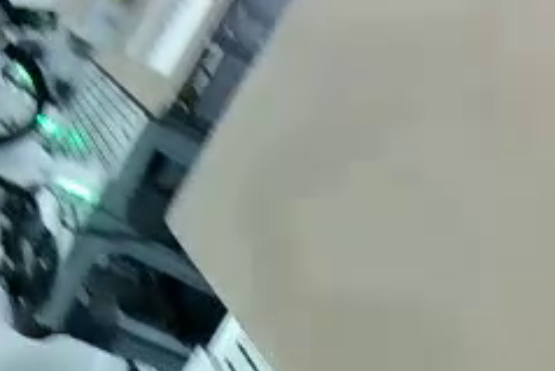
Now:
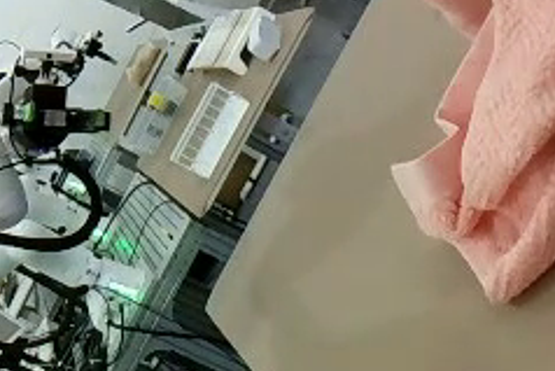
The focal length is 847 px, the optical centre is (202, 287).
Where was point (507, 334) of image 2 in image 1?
[504, 291]
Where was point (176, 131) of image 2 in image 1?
[133, 23]
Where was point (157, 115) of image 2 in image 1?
[113, 5]
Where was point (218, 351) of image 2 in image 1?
[171, 253]
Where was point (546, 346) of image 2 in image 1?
[549, 310]
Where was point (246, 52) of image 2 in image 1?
out of view
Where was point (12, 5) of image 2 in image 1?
out of view
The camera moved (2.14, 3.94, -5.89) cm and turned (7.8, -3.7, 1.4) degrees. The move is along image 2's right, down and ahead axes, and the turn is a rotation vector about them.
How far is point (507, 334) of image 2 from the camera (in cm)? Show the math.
In image 1: (504, 291)
Lens distortion: too large to triangulate
Depth ~ 62.9 cm
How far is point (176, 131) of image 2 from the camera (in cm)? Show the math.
In image 1: (133, 23)
Lens distortion: too large to triangulate
Depth ~ 245.3 cm
